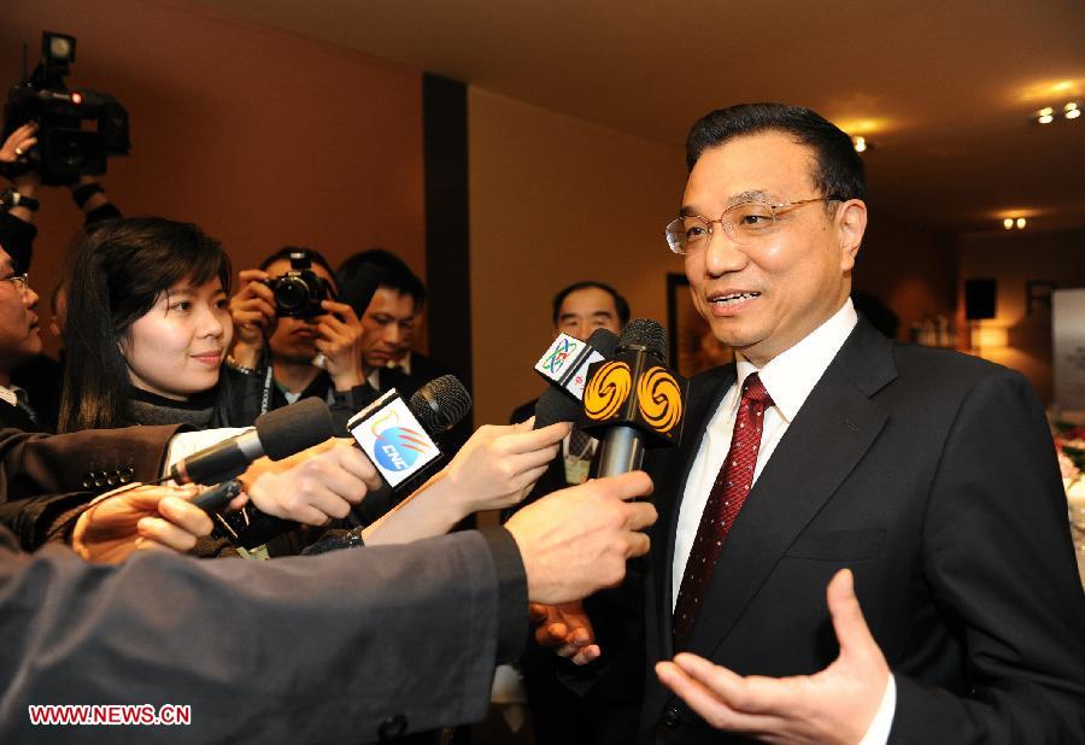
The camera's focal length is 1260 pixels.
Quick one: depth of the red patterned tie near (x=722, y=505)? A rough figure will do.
Its depth is about 51 inches.
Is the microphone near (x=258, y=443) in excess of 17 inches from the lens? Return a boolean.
true
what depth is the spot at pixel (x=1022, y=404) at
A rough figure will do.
I'd estimate 47 inches.
